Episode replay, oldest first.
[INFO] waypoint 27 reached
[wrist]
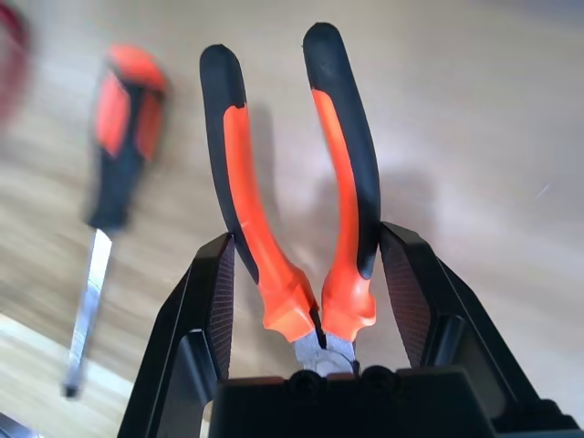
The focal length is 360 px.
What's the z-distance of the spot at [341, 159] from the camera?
Its depth is about 11.4 centimetres.

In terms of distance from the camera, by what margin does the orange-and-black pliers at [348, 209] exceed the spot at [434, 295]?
Close to 3.1 centimetres.

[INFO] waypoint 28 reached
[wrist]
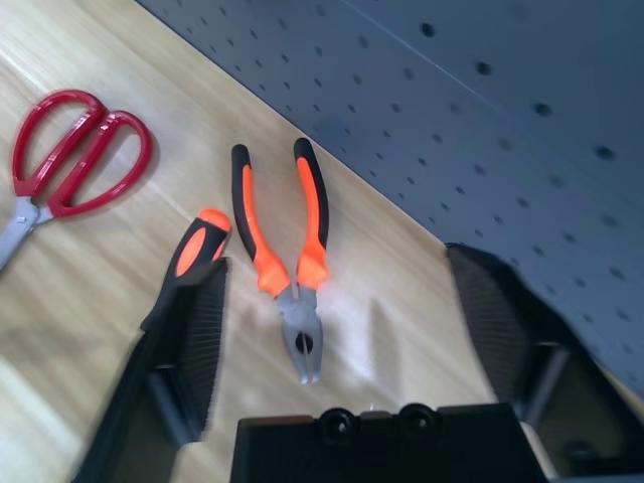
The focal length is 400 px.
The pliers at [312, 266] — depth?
Roughly 22.8 centimetres.

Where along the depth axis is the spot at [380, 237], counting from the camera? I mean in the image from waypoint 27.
It's 12.7 centimetres away.

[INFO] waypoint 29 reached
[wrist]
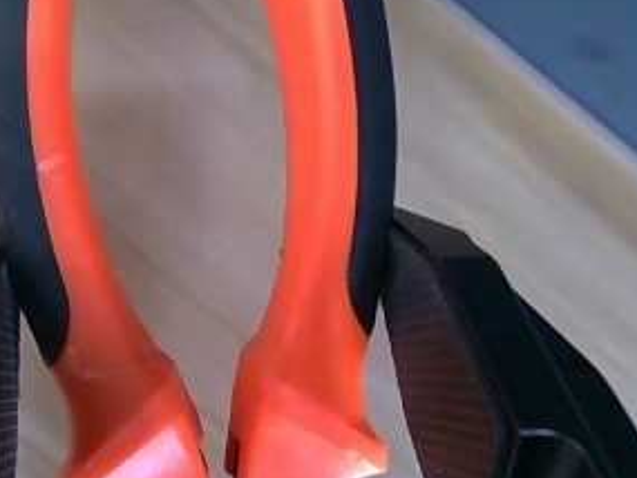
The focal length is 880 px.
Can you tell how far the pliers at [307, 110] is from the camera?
Its depth is about 11.8 centimetres.

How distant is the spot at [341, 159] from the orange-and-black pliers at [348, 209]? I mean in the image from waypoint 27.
It's about 1.6 centimetres.

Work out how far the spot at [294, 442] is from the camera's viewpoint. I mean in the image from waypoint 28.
6.2 centimetres or so.

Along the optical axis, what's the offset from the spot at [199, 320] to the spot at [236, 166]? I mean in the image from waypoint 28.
About 14.7 centimetres.

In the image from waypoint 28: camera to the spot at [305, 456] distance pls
It's 6.0 centimetres away.

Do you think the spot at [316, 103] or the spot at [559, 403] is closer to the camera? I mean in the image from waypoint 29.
The spot at [559, 403], by the look of it.

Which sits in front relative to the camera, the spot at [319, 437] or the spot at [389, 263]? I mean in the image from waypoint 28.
It's the spot at [319, 437].

